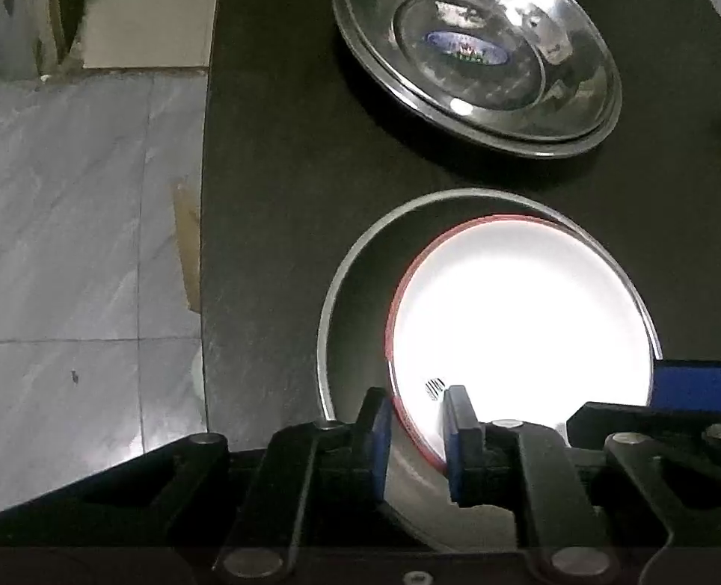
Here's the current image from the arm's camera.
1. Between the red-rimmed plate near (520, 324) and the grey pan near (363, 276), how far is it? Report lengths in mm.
53 mm
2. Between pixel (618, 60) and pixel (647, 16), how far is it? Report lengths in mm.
95 mm
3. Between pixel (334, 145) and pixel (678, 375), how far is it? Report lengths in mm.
168 mm
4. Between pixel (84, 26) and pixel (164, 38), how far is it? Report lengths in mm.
206 mm
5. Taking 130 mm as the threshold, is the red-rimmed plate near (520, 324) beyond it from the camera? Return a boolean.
true
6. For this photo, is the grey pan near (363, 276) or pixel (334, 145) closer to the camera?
the grey pan near (363, 276)
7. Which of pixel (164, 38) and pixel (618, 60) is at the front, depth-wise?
pixel (618, 60)
